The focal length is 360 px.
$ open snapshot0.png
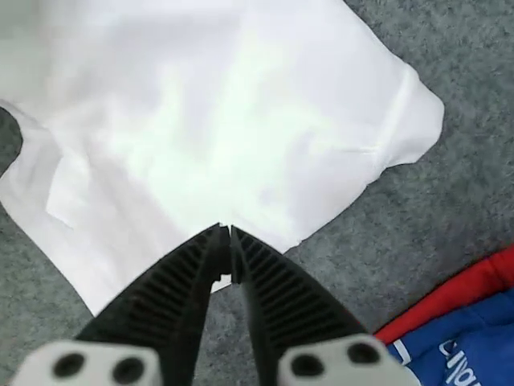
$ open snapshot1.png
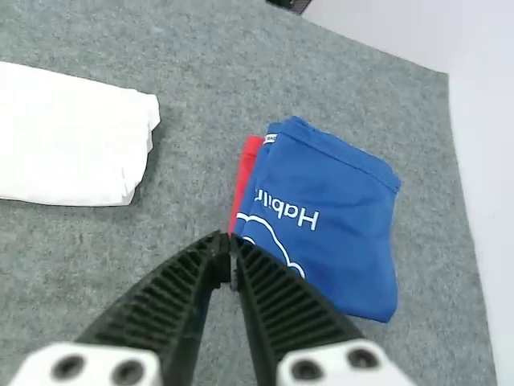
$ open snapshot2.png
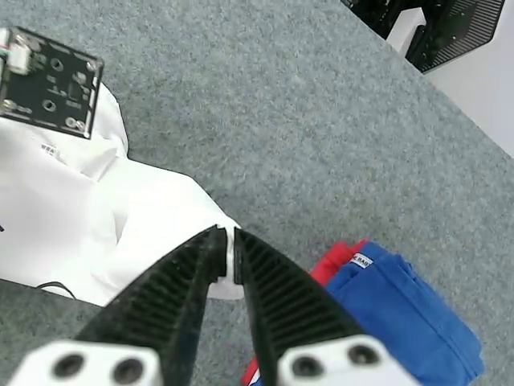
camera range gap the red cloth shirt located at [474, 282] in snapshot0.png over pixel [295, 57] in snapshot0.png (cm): 3.6
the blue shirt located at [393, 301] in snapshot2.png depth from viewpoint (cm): 32.9
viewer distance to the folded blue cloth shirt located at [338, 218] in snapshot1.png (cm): 38.1
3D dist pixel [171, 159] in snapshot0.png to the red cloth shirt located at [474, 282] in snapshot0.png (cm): 19.7
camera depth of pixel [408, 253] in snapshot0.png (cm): 23.2
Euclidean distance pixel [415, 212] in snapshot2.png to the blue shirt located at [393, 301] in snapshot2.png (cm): 13.4
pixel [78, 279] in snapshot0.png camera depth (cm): 22.0
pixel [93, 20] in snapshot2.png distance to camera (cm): 32.2
